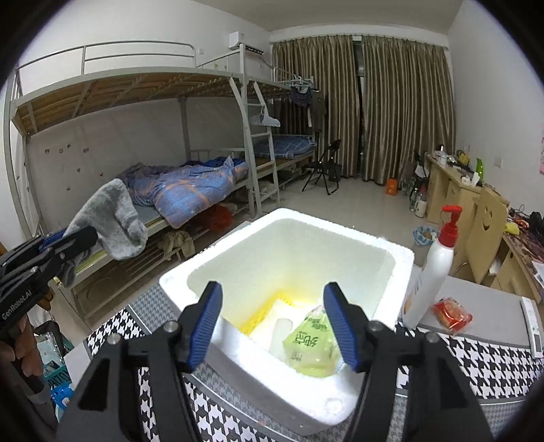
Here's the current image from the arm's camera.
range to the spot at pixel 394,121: 2.63 metres
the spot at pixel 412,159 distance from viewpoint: 2.71 metres
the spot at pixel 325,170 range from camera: 3.00 metres
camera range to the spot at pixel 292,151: 2.99 metres
